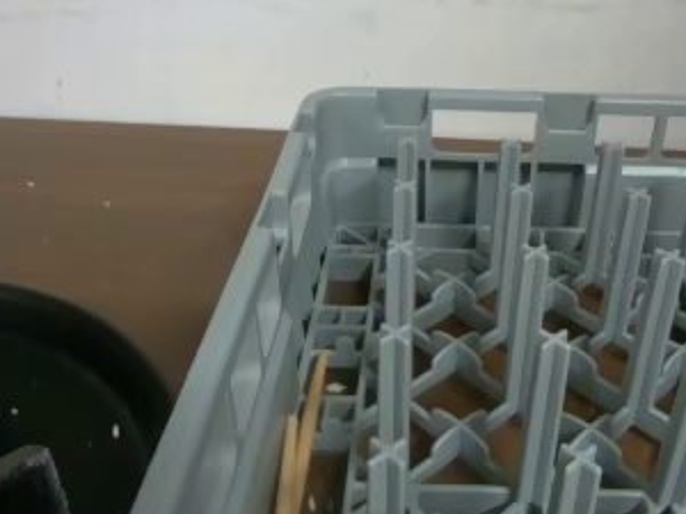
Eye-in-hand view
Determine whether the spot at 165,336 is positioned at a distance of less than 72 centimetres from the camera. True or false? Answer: True.
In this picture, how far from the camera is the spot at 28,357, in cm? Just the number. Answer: 37.9
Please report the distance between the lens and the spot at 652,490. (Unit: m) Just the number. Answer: 0.284
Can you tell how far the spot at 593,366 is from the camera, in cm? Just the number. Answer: 35.1
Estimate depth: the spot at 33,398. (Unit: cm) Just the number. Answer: 35.6
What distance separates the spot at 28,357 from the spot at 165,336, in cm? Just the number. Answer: 6.5
